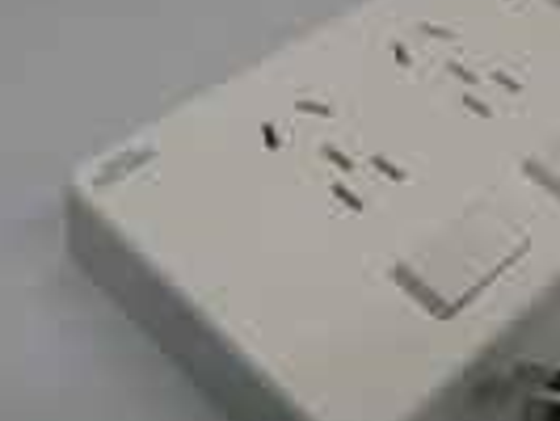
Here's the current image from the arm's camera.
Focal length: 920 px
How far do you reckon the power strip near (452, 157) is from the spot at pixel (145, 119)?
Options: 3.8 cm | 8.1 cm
8.1 cm
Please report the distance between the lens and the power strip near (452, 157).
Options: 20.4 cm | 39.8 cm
20.4 cm
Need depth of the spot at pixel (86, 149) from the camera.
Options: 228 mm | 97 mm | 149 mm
228 mm
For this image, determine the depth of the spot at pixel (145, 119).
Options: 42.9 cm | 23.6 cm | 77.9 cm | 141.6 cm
23.6 cm
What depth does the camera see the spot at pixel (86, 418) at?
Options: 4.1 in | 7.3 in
7.3 in
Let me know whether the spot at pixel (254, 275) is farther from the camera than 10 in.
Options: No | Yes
No
